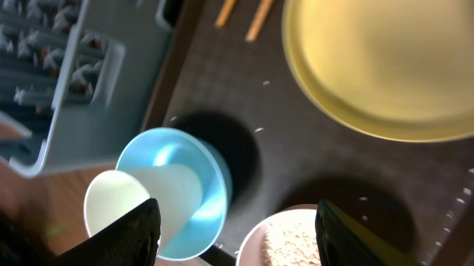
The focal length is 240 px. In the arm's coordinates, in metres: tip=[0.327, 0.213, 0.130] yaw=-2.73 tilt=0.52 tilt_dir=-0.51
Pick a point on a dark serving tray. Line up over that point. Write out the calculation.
Dark serving tray: at (227, 97)
Spot straight below the gripper: (283, 166)
Offset right in the picture ≈ -0.055 m
Offset up in the picture ≈ 0.067 m
Picture right, in the arm's axes = (cos(yaw), sin(yaw)) = (cos(-2.73), sin(-2.73)) = (-0.916, -0.400)
Picture up, in the arm's axes = (-sin(yaw), cos(yaw)) = (0.400, -0.916)
Move = offset right × picture right + offset up × picture up = -0.055 × (-0.916, -0.400) + 0.067 × (0.400, -0.916) = (0.077, -0.039) m
Target = tip + move = (0.327, 0.213) + (0.077, -0.039) = (0.404, 0.174) m
Length of the move = √(0.077² + (-0.039)²) = 0.086 m
Lined up before the move (within 0.02 m)? 0.086 ≥ 0.02, so no
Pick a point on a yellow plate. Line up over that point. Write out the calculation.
Yellow plate: at (379, 52)
Spot straight below the gripper: (283, 166)
Offset right in the picture ≈ 0.076 m
Offset up in the picture ≈ 0.098 m
Picture right, in the arm's axes = (cos(yaw), sin(yaw)) = (cos(-2.73), sin(-2.73)) = (-0.916, -0.400)
Picture up, in the arm's axes = (-sin(yaw), cos(yaw)) = (0.400, -0.916)
Move = offset right × picture right + offset up × picture up = 0.076 × (-0.916, -0.400) + 0.098 × (0.400, -0.916) = (-0.030, -0.120) m
Target = tip + move = (0.327, 0.213) + (-0.030, -0.120) = (0.297, 0.093) m
Length of the move = √((-0.030)² + (-0.120)²) = 0.124 m
Lined up before the move (within 0.02 m)? 0.124 ≥ 0.02, so no
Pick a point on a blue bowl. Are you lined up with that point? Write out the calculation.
Blue bowl: at (164, 146)
Spot straight below the gripper: (283, 166)
Offset right in the picture ≈ -0.120 m
Offset up in the picture ≈ 0.016 m
Picture right, in the arm's axes = (cos(yaw), sin(yaw)) = (cos(-2.73), sin(-2.73)) = (-0.916, -0.400)
Picture up, in the arm's axes = (-sin(yaw), cos(yaw)) = (0.400, -0.916)
Move = offset right × picture right + offset up × picture up = -0.120 × (-0.916, -0.400) + 0.016 × (0.400, -0.916) = (0.116, 0.033) m
Target = tip + move = (0.327, 0.213) + (0.116, 0.033) = (0.443, 0.246) m
Length of the move = √(0.116² + 0.033²) = 0.121 m
Lined up (within 0.02 m)? 0.121 ≥ 0.02, so no
